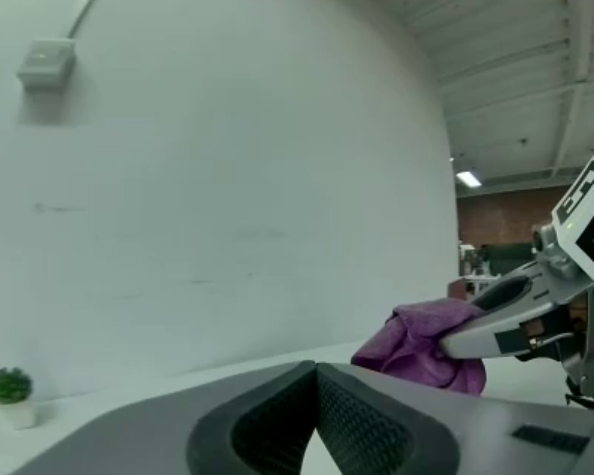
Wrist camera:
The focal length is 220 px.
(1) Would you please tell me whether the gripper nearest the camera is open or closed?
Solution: The gripper looks closed, with its fingertips meeting.
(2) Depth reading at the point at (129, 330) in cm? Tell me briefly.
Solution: Looks like 32.3 cm.
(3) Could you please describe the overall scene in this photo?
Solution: The view is from a robot's wrist, with dark textured gripper fingers at the bottom and a large, plain pale wall ahead. On the right, another robot arm reaches in near a crumpled purple fabric item, and a small potted plant sits on the left. Behind it on the right, there is a larger indoor space with a white ceiling, a lit lamp and a brownish wall.
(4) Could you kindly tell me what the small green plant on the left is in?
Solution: A small white pot.
